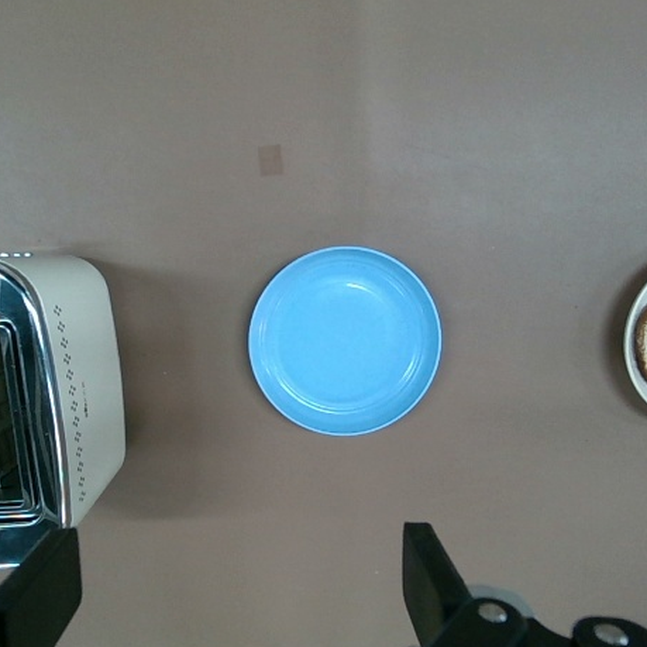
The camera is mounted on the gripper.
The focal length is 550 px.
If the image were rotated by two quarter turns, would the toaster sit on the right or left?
right
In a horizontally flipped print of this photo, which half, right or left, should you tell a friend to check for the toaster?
right
